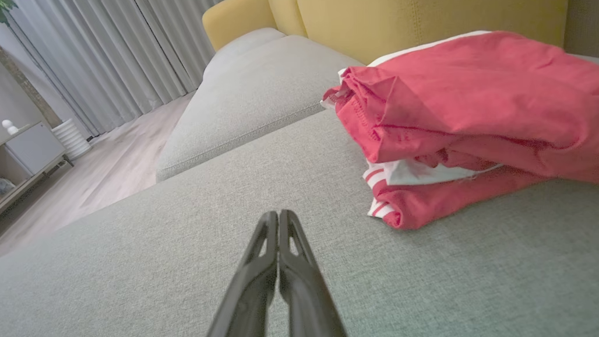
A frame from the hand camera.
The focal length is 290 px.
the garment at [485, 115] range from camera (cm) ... 15
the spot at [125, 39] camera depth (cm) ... 315
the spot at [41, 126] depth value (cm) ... 240
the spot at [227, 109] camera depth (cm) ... 68
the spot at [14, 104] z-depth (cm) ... 257
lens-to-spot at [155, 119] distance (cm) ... 290
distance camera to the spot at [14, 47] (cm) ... 283
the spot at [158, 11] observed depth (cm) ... 310
